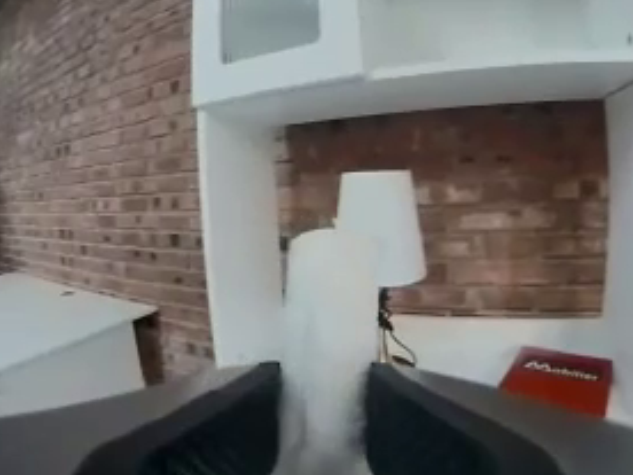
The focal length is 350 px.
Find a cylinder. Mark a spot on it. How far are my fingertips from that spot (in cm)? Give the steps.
Where the fingertips would meet: pixel (301, 360), depth: about 10.7 cm
Cylinder: pixel (326, 366), depth: about 10.0 cm
Forward = object depth - fingertip depth = 10.0 - 10.7 = -0.7 cm
Right of the fingertips: about 0.8 cm
Down from the fingertips: about -0.1 cm
Straight-line distance = sqrt(forward^2 + right^2 + down^2) = sqrt((-0.7)^2 + 0.8^2 + (-0.1)^2) = 1.1 cm
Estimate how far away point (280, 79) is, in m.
0.50
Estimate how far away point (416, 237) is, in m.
0.53
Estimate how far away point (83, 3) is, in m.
1.21
